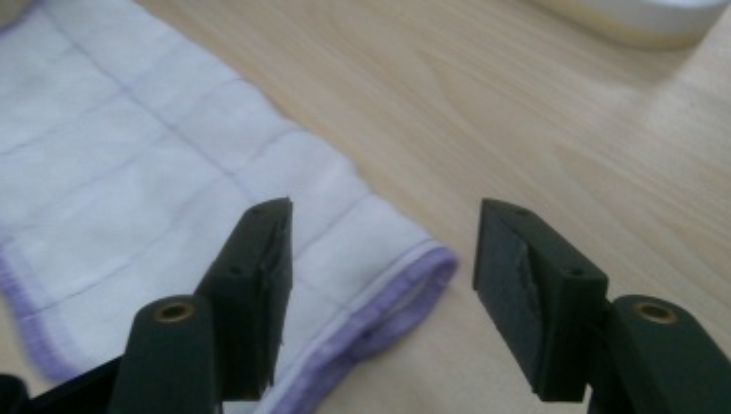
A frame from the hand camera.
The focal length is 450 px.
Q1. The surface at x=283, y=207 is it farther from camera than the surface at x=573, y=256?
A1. Yes.

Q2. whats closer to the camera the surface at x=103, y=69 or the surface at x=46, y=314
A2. The surface at x=46, y=314.

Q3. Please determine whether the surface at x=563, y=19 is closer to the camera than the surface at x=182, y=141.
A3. No.

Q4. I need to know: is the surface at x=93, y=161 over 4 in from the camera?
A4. Yes.

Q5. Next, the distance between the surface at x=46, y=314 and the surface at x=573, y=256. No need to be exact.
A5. 7 in.

